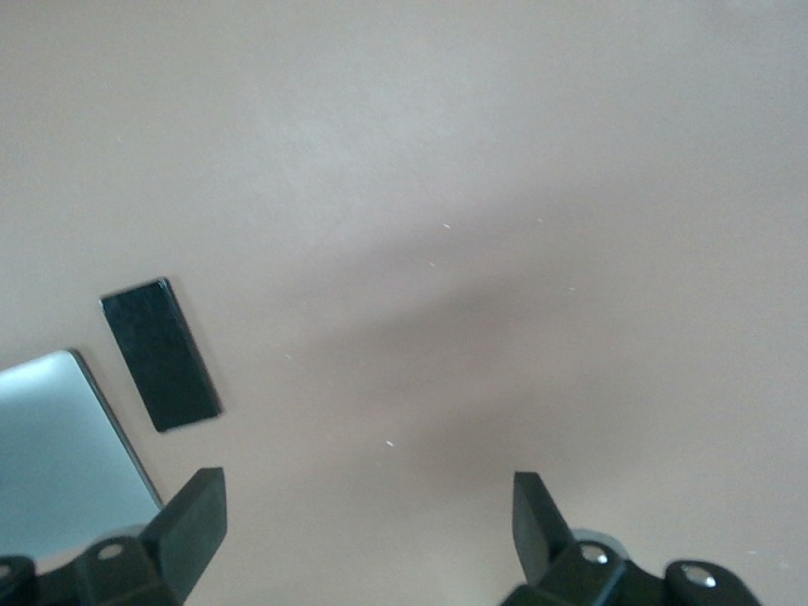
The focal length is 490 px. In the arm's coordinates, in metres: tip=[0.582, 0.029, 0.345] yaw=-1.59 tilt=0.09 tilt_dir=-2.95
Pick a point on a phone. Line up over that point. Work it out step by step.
Phone: at (144, 314)
Where the gripper would land: (386, 295)
Error right in the image: about -0.251 m
Error up in the image: about -0.015 m
Image right, in the arm's axes = (cos(yaw), sin(yaw)) = (cos(-1.59), sin(-1.59)) = (-0.019, -1.000)
Image up, in the arm's axes = (-sin(yaw), cos(yaw)) = (1.000, -0.019)
Move = error right * image right + error up * image up = -0.251 * (-0.019, -1.000) + (-0.015) * (1.000, -0.019) = (-0.010, 0.251) m
Target = tip + move = (0.582, 0.029) + (-0.010, 0.251) = (0.572, 0.280) m
Distance to move = sqrt((-0.010)^2 + 0.251^2) = 0.251 m
Lined up before moving (within 0.02 m)? 0.251 >= 0.02, so no
